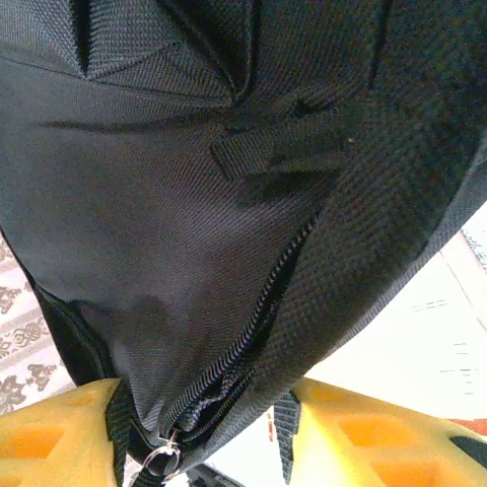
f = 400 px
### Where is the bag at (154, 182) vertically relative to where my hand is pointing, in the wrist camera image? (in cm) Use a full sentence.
In the eye-in-hand camera, the up/down gap between the gripper's aim and the bag at (154, 182) is 3.2 cm up.

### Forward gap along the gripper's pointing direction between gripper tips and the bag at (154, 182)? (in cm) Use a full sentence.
The bag at (154, 182) lies ahead of the gripper tips, along the gripper axis, by 6.6 cm.

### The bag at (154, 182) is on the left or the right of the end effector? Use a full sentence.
In this image, the bag at (154, 182) sits on the gripper's left.

